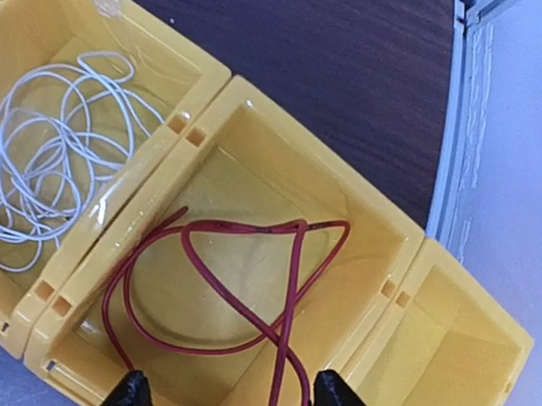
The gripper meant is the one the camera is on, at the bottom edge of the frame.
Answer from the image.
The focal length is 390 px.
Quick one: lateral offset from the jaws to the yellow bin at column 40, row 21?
left 4.1in

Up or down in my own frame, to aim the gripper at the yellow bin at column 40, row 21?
up

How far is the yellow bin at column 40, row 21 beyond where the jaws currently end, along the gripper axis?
5.8in

